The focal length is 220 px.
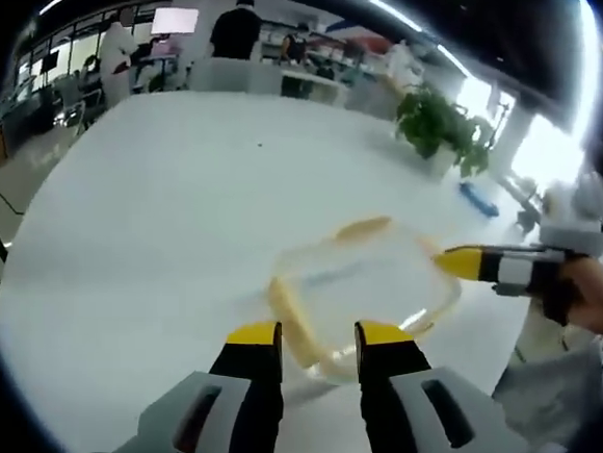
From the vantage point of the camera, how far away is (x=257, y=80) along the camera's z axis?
831 millimetres

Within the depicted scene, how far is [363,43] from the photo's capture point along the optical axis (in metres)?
3.475

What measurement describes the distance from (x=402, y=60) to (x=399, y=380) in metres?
1.670

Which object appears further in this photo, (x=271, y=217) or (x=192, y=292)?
(x=271, y=217)

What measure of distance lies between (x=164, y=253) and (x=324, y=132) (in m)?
0.575

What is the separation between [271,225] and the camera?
281mm

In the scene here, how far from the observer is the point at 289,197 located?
1.099 feet

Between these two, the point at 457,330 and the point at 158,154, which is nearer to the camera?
the point at 457,330

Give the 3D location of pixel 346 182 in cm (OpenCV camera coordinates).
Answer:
(8.8, -8.5, 41.8)

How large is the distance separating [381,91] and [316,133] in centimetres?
110.3

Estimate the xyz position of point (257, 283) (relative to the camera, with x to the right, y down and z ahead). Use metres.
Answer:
(-0.045, 0.057, 0.214)

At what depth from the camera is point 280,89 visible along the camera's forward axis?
35.38 inches

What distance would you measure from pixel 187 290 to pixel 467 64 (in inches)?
230.73

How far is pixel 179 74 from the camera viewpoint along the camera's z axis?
264.9cm

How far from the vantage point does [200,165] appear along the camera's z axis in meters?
0.344

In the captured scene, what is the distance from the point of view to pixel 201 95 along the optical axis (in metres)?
0.722

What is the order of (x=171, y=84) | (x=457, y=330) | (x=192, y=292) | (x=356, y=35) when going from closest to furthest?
(x=192, y=292) → (x=457, y=330) → (x=171, y=84) → (x=356, y=35)

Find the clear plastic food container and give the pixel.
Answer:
(367, 297)
